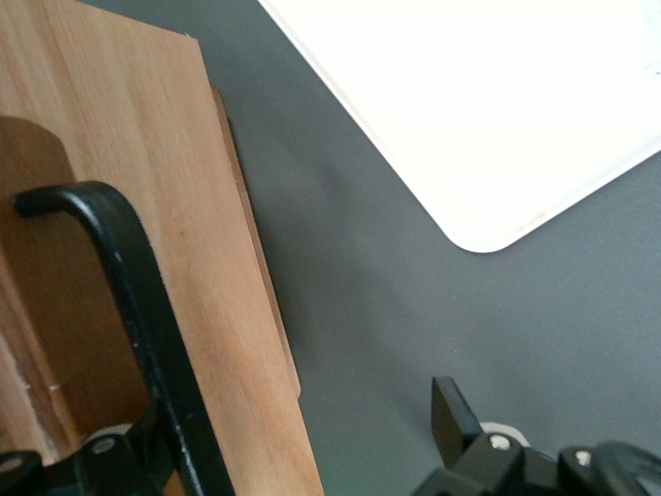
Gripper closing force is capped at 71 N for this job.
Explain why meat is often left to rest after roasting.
Resting lets the juices settle back through the meat, so less runs out when it is sliced.

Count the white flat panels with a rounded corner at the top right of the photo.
There is one.

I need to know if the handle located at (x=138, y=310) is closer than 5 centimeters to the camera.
no

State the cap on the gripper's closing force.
71 N.

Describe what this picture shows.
A wooden object with a curved black handle sits on a grey surface near a white flat item with a rounded corner, with black gripper parts along the bottom edge.

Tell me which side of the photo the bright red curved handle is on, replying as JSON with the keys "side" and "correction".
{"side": "left", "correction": "The curved handle is black, not bright red."}

